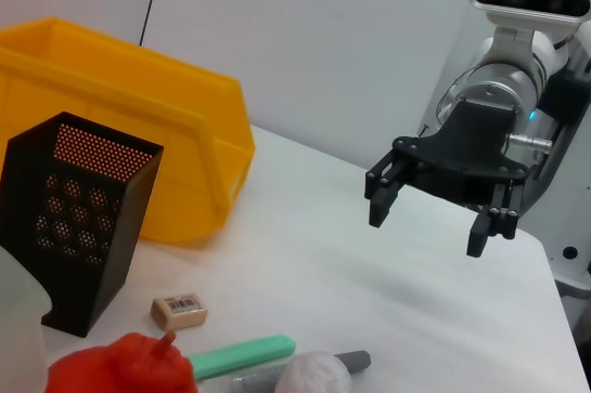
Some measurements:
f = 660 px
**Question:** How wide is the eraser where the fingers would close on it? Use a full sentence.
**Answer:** The width of the eraser is 2.3 cm.

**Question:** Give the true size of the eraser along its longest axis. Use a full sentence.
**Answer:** From one end to the other, the eraser is roughly 3.7 cm.

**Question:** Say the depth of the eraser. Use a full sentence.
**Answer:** The distance between the lens and the eraser is 44.1 cm.

